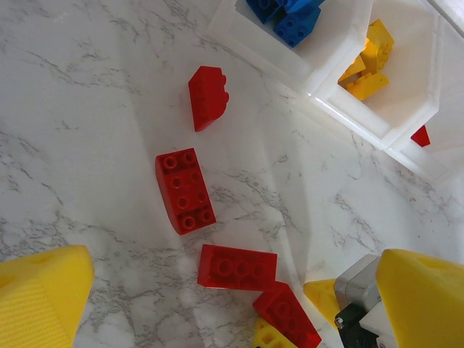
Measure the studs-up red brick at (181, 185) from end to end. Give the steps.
Actual span ≈ 6.2 cm
Opposite edges: (171, 153), (195, 229)
Span in the image = √((195 - 171)² + (229 - 153)²) = 80 px
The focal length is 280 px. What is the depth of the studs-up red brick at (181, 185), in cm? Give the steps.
Distance from the camera = focal length × actual span / span in the image = 280 × 6.2 / 80 = 21.7 cm
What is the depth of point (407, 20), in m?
0.356
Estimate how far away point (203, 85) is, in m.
0.234
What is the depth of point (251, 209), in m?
0.270
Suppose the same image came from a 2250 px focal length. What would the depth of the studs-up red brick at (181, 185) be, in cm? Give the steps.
Distance from the camera = focal length × actual span / span in the image = 2250 × 6.2 / 80 = 174.4 cm
